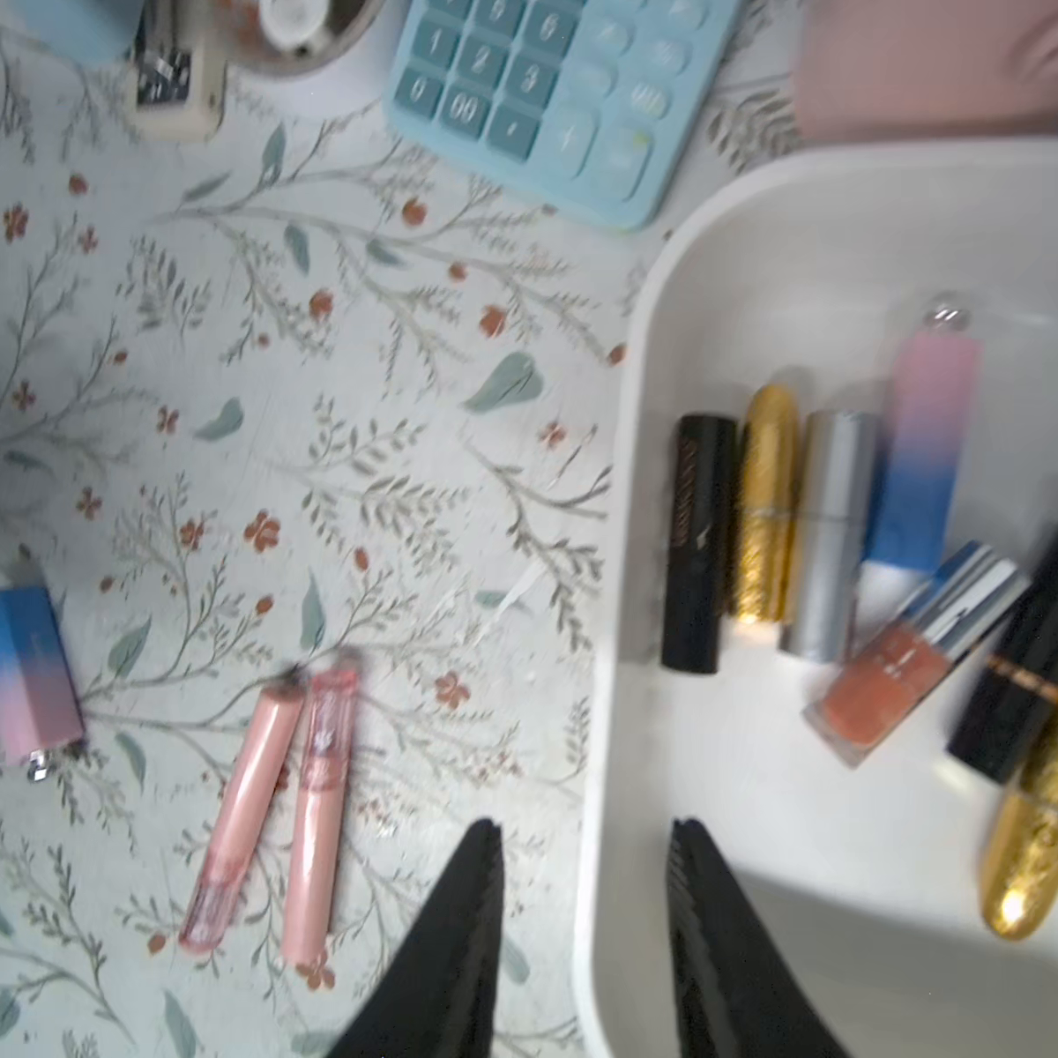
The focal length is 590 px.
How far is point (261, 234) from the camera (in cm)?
25.9
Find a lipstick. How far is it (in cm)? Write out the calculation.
Pixel: (263, 751)
Edges: (196, 954), (285, 680)
Size in the image = sqrt((285 - 196)^2 + (954 - 680)^2) = 288 px
Real size ≈ 11.2 cm
Distance = focal length * real size / size in the image = 590 * 11.2 / 288 = 22.9 cm
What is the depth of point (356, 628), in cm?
24.6
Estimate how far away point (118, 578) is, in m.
0.269
